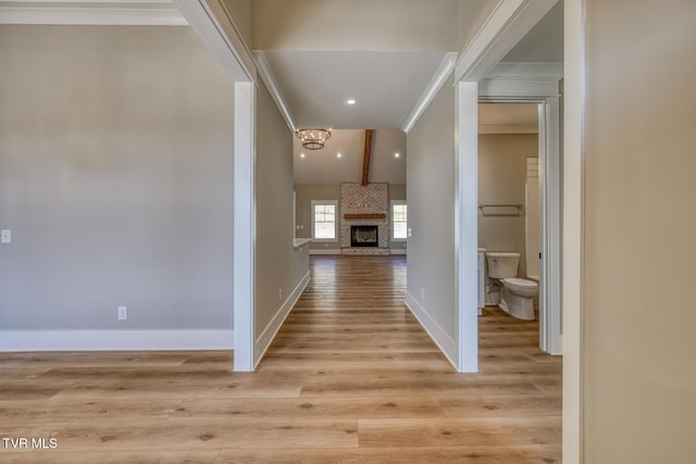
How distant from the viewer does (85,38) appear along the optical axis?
8.57ft

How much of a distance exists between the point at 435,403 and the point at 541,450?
0.56 m

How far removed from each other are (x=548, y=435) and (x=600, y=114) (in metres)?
1.60

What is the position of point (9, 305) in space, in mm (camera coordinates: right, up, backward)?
(-3019, -659, -2621)

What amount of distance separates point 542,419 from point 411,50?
8.62ft

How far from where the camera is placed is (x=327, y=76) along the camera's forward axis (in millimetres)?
2641

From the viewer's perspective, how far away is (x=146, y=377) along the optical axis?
217 cm

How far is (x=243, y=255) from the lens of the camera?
2.25 m

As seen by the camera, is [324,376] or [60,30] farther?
[60,30]

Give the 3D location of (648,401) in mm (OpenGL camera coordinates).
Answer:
(869, -490, -850)

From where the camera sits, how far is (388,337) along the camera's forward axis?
9.70 feet

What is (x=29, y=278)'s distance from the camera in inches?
104

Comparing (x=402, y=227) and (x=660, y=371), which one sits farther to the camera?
(x=402, y=227)

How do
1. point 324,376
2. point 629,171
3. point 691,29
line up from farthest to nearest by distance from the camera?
point 324,376, point 629,171, point 691,29

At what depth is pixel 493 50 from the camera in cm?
181

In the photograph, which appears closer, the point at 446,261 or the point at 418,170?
the point at 446,261

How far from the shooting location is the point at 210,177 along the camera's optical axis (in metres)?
2.68

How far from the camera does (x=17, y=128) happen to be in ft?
8.56

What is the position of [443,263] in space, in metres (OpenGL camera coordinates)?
(0.85, -0.28, -2.63)

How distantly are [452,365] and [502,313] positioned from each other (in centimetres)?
183

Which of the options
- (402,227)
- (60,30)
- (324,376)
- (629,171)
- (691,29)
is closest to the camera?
(691,29)

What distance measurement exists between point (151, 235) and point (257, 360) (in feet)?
4.87

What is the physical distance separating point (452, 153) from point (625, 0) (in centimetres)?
148
